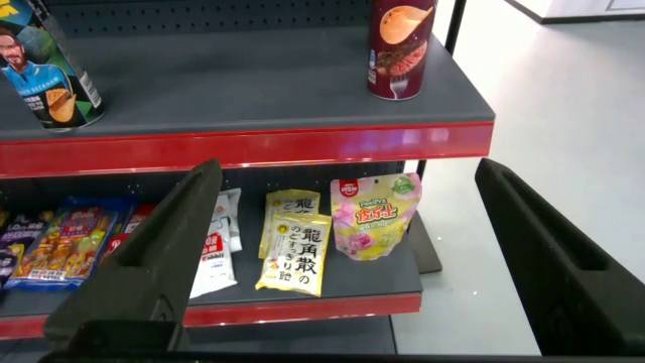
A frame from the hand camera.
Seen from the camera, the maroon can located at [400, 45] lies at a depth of 34.4 cm.
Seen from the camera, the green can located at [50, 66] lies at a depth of 31.3 cm.
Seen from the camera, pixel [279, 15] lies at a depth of 55.8 cm.
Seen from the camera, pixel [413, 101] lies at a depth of 38.5 cm.
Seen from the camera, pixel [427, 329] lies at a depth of 118.0 cm.
